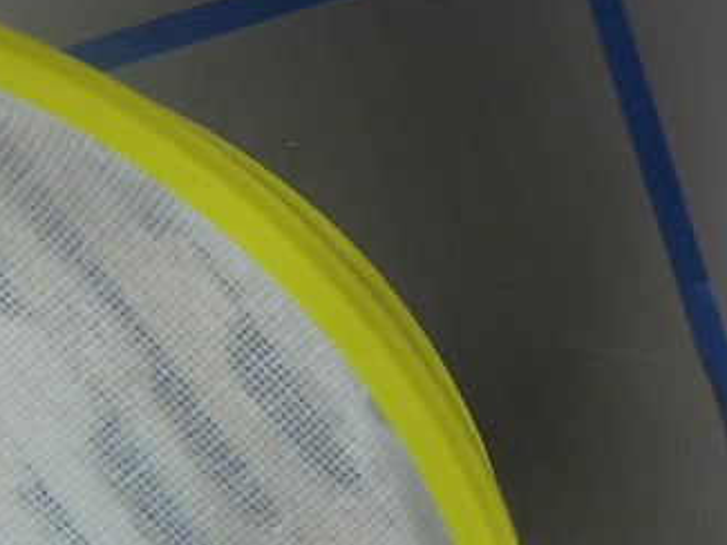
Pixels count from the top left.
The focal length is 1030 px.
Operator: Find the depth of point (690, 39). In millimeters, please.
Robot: 313 mm.
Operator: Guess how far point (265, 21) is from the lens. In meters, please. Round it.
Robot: 0.32 m.
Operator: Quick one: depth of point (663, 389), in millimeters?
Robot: 313 mm.
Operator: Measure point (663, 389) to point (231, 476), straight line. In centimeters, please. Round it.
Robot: 19 cm.
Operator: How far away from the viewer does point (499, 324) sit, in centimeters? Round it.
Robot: 32 cm.
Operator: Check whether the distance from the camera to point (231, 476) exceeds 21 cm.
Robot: No.
